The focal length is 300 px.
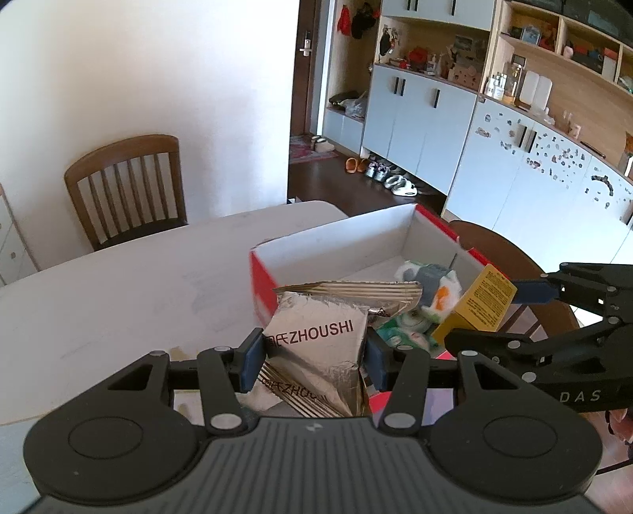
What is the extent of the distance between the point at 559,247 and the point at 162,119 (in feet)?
6.947

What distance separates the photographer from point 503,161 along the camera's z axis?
1479mm

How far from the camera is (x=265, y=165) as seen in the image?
1.296 metres

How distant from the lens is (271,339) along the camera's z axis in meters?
0.132

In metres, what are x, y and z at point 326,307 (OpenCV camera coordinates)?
(0.006, 0.019, 0.136)

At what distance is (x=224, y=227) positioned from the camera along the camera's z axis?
0.547m

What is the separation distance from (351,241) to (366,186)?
202.2 centimetres

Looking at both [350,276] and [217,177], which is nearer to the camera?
[350,276]

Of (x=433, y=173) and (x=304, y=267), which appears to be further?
(x=433, y=173)

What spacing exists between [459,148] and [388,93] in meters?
0.746

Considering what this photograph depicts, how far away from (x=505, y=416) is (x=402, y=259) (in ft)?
1.553

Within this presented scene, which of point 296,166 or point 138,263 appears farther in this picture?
point 296,166

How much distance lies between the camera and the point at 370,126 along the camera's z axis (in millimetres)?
2309

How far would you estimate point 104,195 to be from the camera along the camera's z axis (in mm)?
880

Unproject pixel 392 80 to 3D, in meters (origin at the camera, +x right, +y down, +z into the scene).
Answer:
(0.615, -1.442, 1.921)

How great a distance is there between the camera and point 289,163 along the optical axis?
8.211 ft

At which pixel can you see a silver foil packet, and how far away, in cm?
(317,340), 12.7 cm

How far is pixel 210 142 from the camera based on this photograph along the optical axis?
42.28 inches

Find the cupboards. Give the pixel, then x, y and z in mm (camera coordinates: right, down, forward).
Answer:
[419,122], at (778, -1051, 1893)
